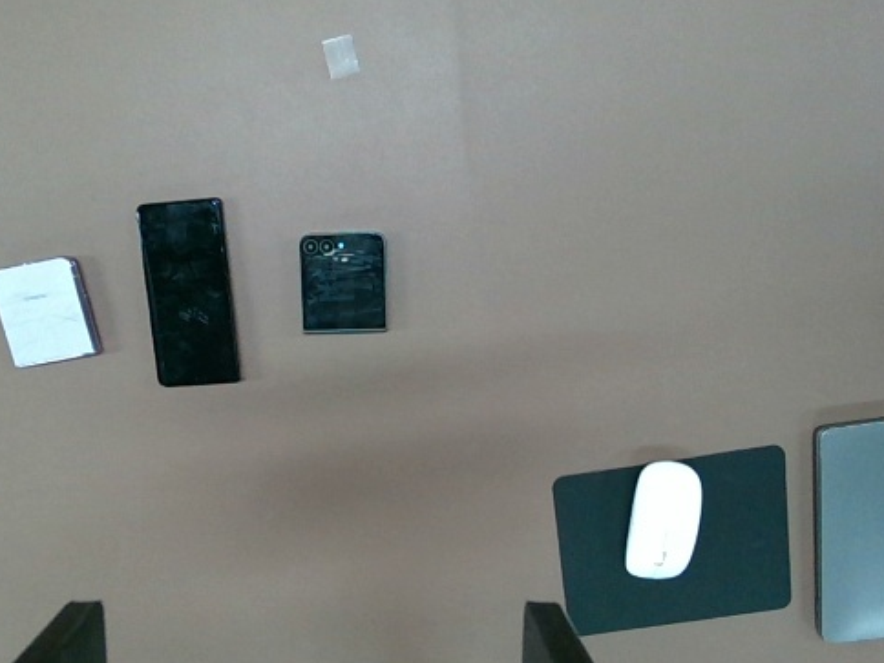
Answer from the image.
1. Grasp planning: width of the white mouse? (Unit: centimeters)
6.0 centimetres
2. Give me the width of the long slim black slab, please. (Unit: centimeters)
7.2 centimetres
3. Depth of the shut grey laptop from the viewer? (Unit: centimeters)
63.1 centimetres
